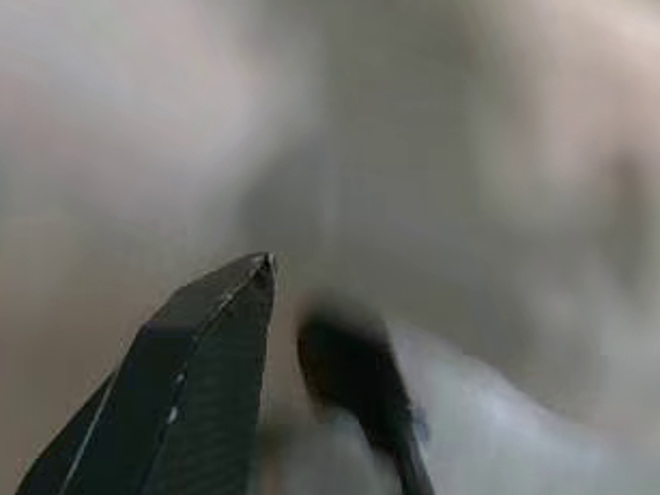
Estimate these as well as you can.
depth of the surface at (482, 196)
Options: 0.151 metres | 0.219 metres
0.219 metres

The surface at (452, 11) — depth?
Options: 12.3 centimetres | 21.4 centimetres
21.4 centimetres

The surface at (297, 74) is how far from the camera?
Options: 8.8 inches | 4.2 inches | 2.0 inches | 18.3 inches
8.8 inches

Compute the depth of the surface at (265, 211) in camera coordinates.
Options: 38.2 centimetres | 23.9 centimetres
23.9 centimetres

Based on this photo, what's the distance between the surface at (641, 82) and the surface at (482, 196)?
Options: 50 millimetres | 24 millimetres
50 millimetres

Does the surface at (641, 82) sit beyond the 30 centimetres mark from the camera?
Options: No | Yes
No

